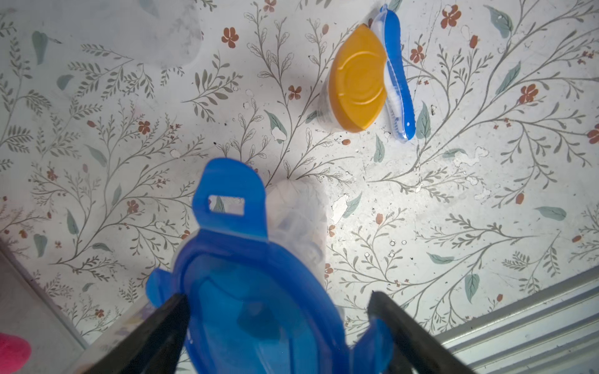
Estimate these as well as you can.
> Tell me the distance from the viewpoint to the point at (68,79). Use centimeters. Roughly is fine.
~23 centimetres
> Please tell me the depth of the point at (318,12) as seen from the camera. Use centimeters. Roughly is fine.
~19 centimetres
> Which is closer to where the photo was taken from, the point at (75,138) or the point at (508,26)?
The point at (508,26)
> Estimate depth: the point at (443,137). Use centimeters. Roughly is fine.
~20 centimetres
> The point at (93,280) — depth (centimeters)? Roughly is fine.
~28 centimetres
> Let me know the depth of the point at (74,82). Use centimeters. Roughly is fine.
~23 centimetres
